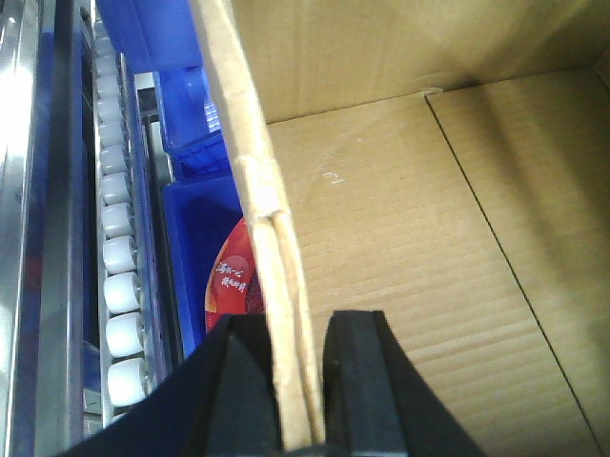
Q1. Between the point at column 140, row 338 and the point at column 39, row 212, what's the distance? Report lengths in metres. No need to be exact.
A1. 0.14 m

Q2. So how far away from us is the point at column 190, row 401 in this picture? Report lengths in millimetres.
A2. 76 mm

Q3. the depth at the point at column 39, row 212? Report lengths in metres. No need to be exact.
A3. 0.42 m

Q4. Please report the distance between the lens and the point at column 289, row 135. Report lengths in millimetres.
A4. 340 mm

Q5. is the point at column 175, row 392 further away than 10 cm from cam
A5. no

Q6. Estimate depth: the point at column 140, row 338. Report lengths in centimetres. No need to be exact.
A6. 40 cm

